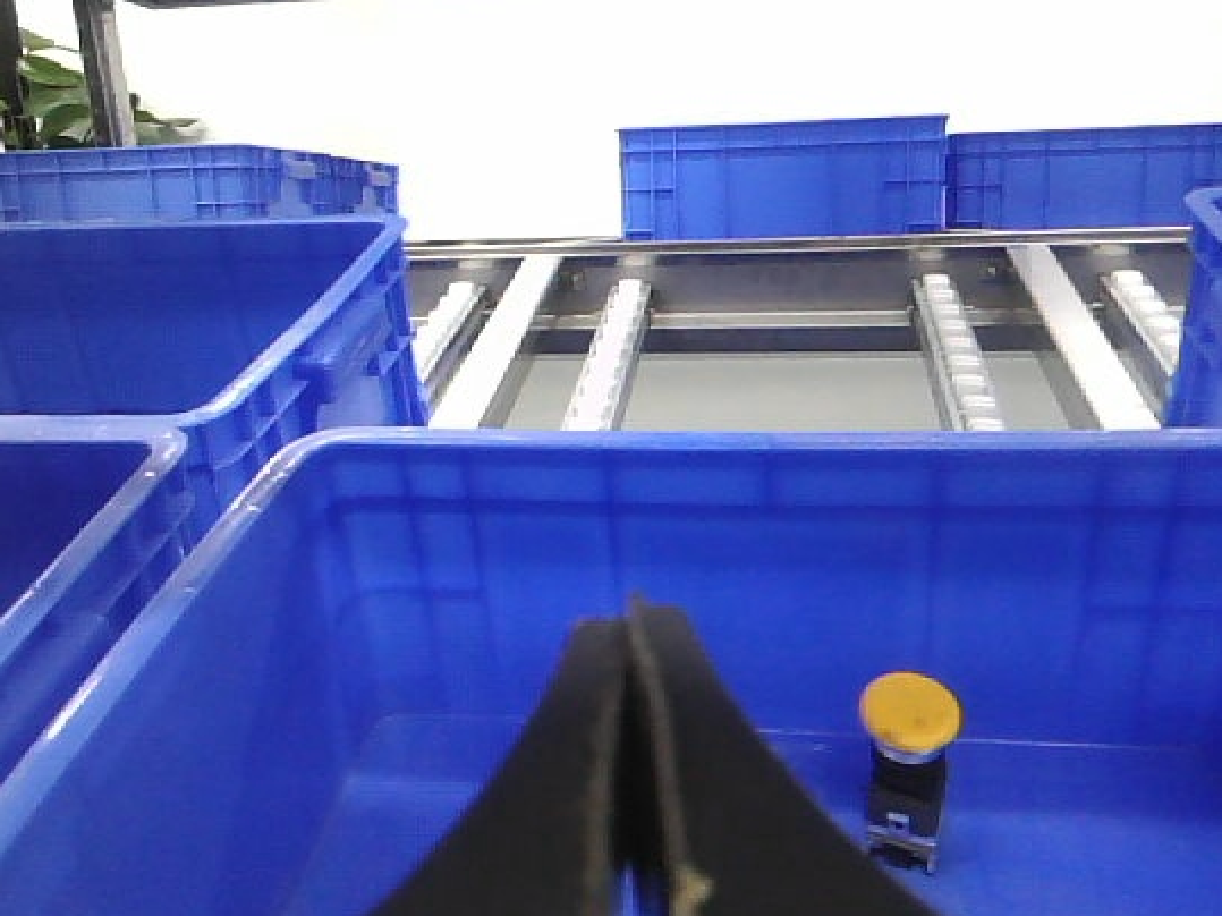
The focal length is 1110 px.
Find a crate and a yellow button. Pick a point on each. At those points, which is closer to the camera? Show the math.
Crate: at (849, 177), depth ≈ 132.7 cm
Yellow button: at (910, 710), depth ≈ 42.7 cm
Compare the depths: 42.7 < 132.7
Closer: yellow button
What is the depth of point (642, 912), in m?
0.097
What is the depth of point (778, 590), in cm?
48.3
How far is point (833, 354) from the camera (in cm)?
105.4
